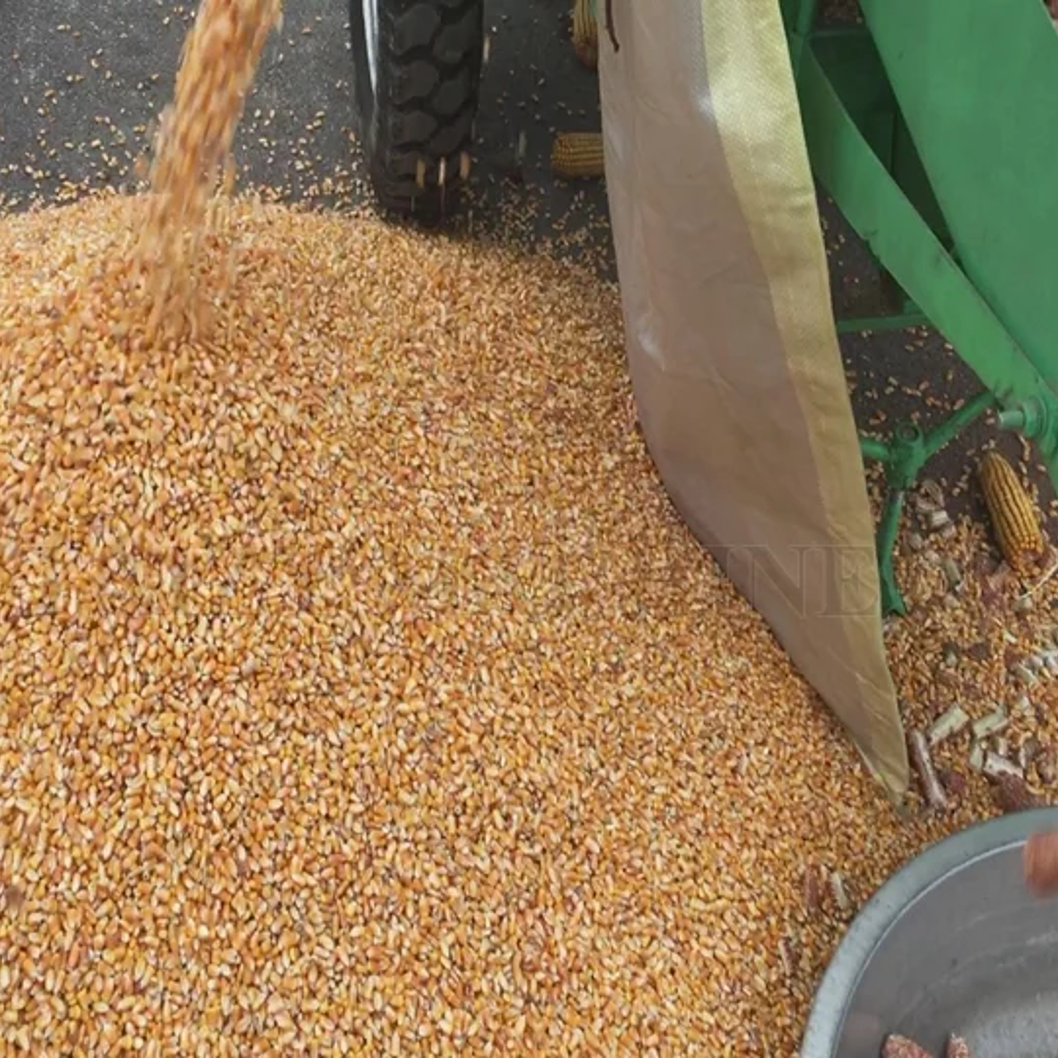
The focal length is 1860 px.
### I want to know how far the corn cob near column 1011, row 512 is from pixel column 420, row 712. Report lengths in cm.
84.6 centimeters.

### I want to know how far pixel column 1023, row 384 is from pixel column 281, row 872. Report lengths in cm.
84.7 centimeters.

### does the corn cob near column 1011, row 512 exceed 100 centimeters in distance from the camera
Yes.

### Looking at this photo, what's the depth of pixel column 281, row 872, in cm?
184.8 centimeters.

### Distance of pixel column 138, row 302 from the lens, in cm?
189.8 centimeters.

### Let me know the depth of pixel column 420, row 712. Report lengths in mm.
1918 millimeters.

